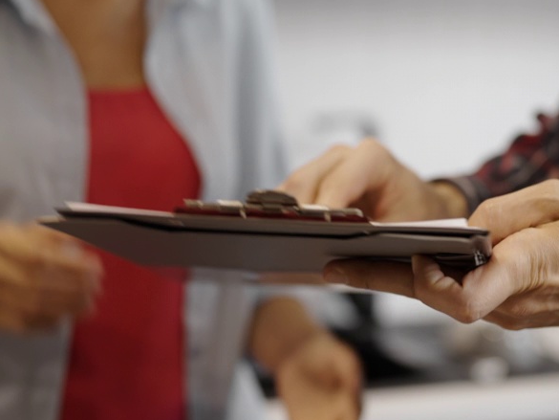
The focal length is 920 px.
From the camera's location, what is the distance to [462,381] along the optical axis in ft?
6.32

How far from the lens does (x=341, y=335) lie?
2.24 metres

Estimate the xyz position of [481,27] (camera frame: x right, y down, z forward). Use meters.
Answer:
(0.55, -0.50, 2.47)

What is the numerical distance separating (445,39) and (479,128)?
0.26 meters

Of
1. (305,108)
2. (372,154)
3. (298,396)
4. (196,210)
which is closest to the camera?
(196,210)

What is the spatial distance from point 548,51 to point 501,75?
0.55 feet

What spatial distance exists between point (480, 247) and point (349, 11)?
1921mm

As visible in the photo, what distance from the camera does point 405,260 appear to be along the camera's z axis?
627 millimetres

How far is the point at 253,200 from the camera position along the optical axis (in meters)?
0.61

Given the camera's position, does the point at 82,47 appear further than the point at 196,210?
Yes

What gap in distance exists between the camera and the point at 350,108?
2438 mm

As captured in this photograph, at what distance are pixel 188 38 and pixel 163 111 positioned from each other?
122mm

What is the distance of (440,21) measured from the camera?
244 cm

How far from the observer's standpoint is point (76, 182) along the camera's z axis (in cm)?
121

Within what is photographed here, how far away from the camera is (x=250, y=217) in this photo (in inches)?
22.8

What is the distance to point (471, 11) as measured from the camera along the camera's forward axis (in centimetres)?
246

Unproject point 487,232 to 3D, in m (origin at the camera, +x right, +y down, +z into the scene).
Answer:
(0.12, 0.01, 0.52)

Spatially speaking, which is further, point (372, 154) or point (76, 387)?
point (76, 387)

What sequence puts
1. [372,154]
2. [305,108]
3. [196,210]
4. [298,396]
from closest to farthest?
[196,210], [372,154], [298,396], [305,108]

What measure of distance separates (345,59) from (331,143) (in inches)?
10.2

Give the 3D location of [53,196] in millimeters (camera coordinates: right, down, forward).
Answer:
(-280, -18, 1208)

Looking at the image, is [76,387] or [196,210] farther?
[76,387]

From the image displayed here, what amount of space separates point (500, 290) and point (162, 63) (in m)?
0.79
